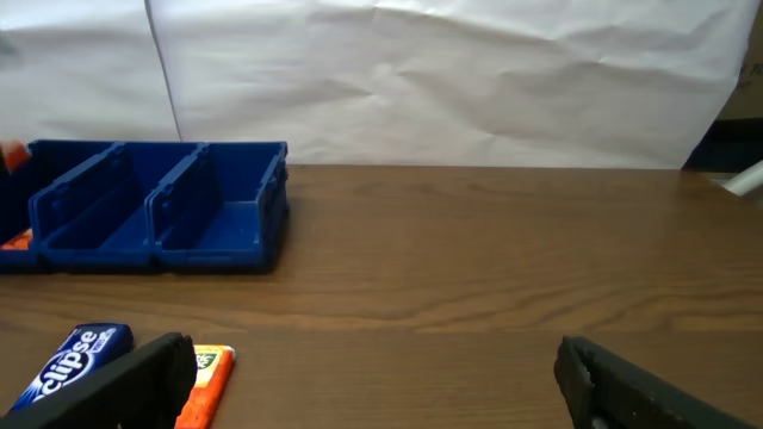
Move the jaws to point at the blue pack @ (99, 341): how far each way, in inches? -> 8 to the left and 5 down
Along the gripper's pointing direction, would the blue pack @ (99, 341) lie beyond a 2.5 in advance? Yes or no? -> Yes.
